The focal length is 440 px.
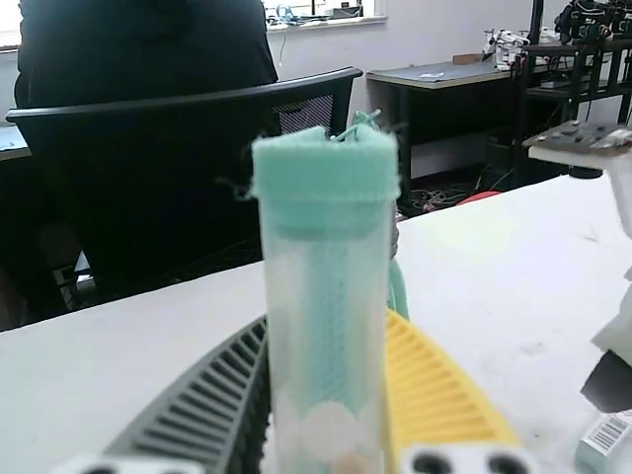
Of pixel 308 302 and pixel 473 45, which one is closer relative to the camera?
pixel 308 302

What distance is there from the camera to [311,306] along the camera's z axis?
9.7cm

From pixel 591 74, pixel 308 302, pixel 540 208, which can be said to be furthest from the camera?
pixel 591 74

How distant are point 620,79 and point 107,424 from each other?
8.218 ft

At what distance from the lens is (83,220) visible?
2.156 feet

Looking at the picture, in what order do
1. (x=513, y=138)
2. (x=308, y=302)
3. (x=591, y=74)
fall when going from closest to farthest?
(x=308, y=302) → (x=591, y=74) → (x=513, y=138)

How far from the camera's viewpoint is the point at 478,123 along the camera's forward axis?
8.858 ft

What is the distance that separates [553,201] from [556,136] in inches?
19.02

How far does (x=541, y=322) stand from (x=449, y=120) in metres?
2.444

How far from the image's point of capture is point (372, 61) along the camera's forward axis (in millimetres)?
2622

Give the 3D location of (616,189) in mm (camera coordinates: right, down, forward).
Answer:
(117, -19, 174)

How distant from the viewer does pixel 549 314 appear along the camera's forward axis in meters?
0.400

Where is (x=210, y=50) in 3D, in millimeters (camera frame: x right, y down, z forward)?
(-187, -333, 800)

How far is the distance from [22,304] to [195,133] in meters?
1.301

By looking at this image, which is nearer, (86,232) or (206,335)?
(206,335)

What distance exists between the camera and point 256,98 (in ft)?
1.955

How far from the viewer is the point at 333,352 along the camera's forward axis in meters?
0.101

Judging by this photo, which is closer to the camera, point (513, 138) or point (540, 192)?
point (540, 192)

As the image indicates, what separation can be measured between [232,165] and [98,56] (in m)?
0.309

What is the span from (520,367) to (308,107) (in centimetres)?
47.3

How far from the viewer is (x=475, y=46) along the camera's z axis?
2754 mm

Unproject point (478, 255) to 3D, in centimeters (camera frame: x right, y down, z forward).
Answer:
(18.6, 2.1, 50.9)

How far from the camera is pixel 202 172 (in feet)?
2.113
